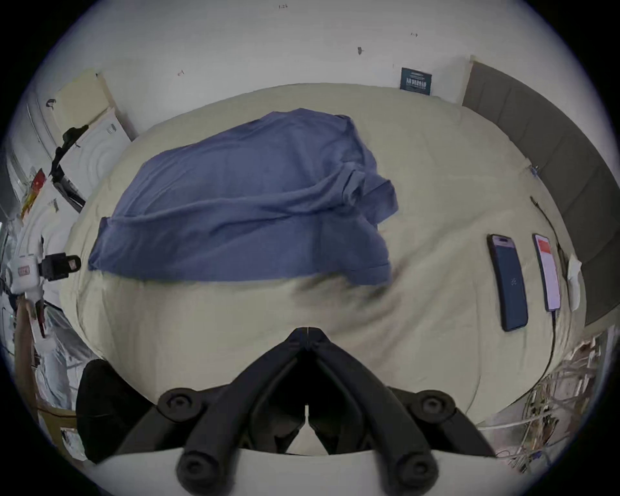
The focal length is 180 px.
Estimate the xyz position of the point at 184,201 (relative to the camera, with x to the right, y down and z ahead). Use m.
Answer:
(-0.223, -0.084, 0.270)

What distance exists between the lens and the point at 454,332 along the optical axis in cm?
14.9

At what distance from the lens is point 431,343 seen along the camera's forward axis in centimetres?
14.8

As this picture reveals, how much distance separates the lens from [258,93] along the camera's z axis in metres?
0.599

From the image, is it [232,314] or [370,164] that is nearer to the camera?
[232,314]

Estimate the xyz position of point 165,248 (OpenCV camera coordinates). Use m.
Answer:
(-0.217, 0.000, 0.220)

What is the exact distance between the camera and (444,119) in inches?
14.69

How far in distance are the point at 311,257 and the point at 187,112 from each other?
3.839ft

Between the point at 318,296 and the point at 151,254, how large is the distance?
26.2 centimetres

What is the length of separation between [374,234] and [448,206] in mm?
160

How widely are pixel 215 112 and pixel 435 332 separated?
88.7 centimetres

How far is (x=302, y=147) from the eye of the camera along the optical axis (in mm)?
287

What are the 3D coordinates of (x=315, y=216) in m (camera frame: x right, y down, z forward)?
(0.006, -0.038, 0.217)

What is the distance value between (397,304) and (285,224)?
15.6 centimetres

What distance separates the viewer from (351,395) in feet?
0.159

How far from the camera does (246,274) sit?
0.660 ft

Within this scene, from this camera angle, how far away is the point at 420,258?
193 millimetres

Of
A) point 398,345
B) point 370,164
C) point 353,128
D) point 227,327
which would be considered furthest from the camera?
point 353,128

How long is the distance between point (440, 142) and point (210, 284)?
521mm

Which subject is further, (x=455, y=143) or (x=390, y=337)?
(x=455, y=143)

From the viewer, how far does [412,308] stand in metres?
0.169

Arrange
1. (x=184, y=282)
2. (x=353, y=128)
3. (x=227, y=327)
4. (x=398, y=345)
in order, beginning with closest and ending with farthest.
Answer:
(x=398, y=345)
(x=227, y=327)
(x=184, y=282)
(x=353, y=128)

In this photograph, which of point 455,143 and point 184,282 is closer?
point 184,282
